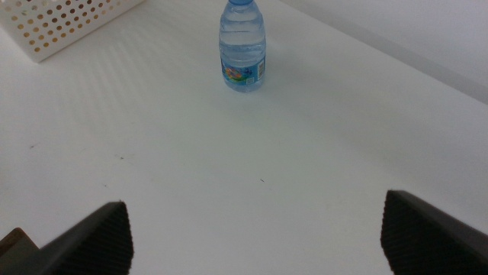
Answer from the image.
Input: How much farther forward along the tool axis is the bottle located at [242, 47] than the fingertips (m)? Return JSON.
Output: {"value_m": 0.377}
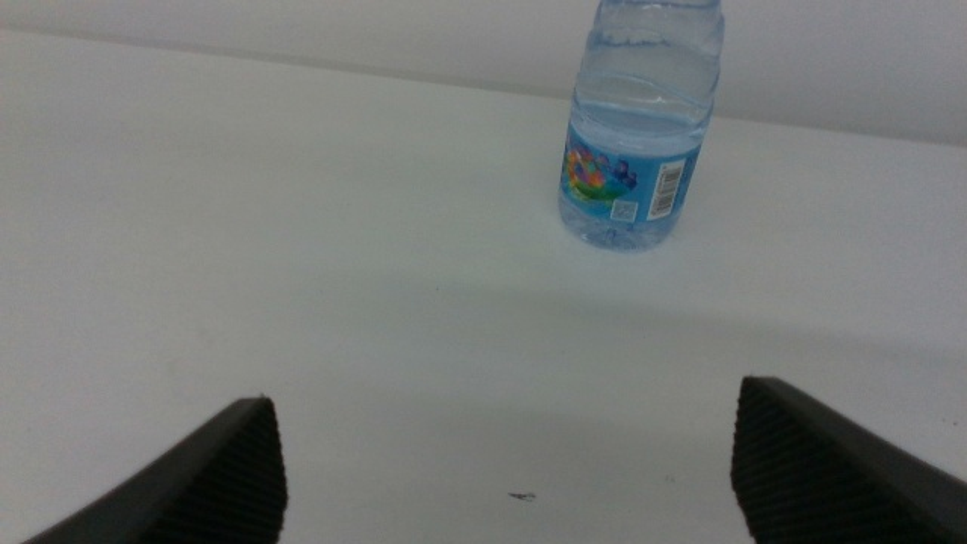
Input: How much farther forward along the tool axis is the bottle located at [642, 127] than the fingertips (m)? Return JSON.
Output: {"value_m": 0.240}
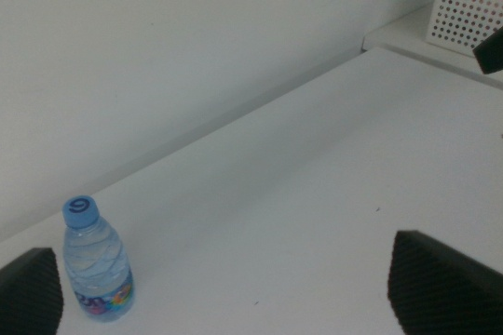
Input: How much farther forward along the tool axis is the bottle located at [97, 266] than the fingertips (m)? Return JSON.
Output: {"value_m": 0.258}
